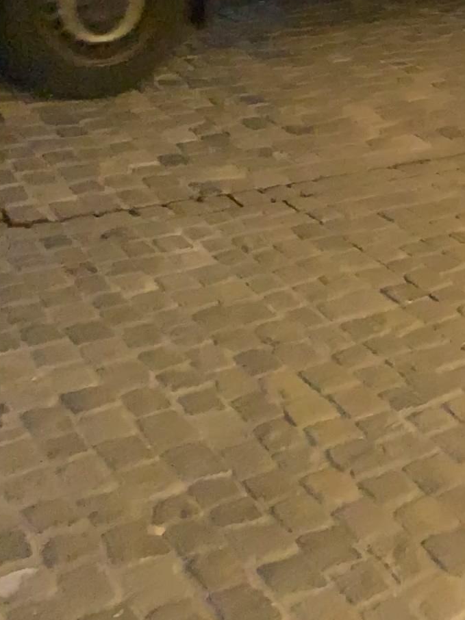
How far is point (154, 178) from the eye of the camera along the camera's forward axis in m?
3.31

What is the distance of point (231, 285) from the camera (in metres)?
2.71

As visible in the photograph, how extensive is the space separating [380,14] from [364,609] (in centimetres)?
372

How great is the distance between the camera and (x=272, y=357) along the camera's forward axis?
2420 millimetres

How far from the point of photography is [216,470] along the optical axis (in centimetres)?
205

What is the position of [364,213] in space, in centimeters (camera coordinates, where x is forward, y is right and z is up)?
(318, 39, 28)

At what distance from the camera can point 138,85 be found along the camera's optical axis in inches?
155

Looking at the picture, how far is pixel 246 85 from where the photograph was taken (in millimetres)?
4062

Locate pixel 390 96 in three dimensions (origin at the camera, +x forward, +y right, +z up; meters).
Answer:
(4.13, 0.60, 0.82)

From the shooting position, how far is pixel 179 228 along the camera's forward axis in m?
3.00

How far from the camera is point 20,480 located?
1.98 metres

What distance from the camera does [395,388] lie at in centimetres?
234

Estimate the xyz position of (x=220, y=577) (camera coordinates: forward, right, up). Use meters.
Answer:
(1.79, -0.02, -0.44)
